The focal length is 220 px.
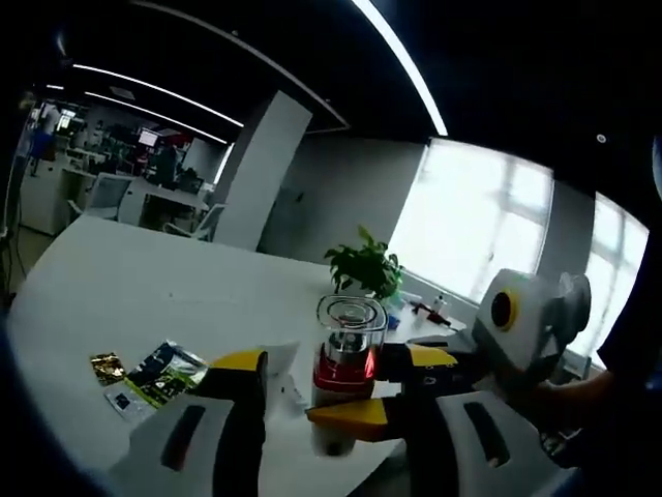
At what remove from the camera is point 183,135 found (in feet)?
13.88

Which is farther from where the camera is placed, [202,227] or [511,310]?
[202,227]

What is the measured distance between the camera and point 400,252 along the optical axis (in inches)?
100.93

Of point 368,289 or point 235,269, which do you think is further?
point 368,289

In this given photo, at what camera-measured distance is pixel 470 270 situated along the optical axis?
2.02 meters

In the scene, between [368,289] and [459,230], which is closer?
[368,289]

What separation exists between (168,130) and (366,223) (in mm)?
5556

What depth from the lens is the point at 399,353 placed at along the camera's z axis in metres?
0.15

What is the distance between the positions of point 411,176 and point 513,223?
1.40 metres

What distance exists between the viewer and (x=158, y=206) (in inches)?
95.43

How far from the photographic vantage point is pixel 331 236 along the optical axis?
124.65 inches

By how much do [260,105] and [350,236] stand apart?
246.4 cm

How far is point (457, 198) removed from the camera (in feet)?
7.24

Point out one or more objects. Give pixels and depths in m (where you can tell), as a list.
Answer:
- gold wrapper (106, 364)
- white oval table (123, 285)
- white tube (278, 368): 0.226 m

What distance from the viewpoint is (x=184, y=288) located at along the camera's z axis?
0.54m

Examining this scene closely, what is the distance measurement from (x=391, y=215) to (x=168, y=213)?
10.580 feet

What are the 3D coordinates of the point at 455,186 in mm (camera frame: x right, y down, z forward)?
(1418, -727, 2236)

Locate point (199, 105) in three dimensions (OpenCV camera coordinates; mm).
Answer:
(-2868, -3020, 3211)
